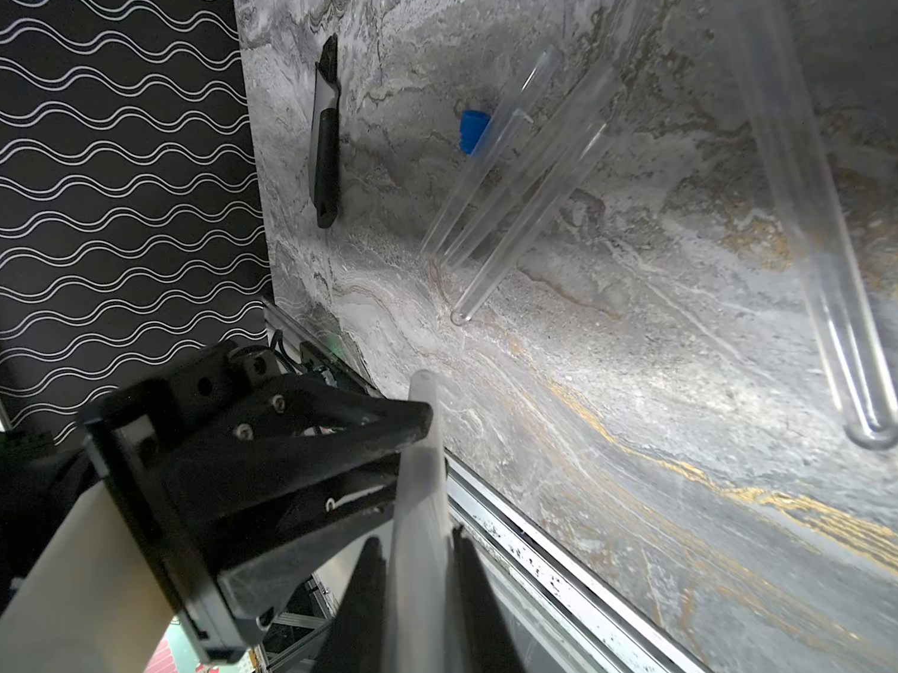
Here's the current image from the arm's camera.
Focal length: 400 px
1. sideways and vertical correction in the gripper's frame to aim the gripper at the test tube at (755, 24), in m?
Move 0.111 m right and 0.116 m up.
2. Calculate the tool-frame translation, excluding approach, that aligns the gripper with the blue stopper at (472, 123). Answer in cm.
You'd move 2.4 cm right and 8.7 cm up.
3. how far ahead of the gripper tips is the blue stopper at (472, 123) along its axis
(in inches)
Approximately 8.1 in.
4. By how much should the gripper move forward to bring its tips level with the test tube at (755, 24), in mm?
106 mm ahead.
